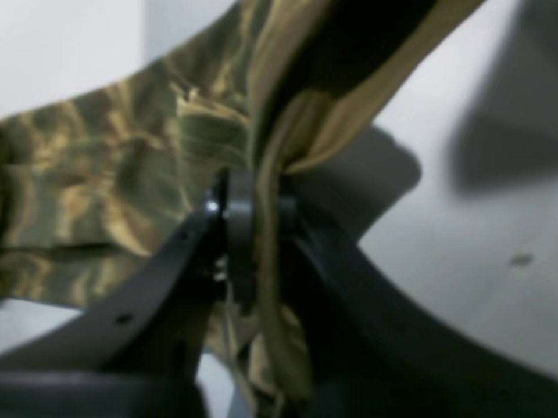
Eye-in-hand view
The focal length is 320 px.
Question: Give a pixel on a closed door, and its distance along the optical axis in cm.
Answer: This photo doesn't show any closed door.

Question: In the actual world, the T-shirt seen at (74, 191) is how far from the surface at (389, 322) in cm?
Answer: Close to 24.9 cm.

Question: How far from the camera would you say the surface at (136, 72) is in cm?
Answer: The camera is 23.7 cm from the surface at (136, 72).

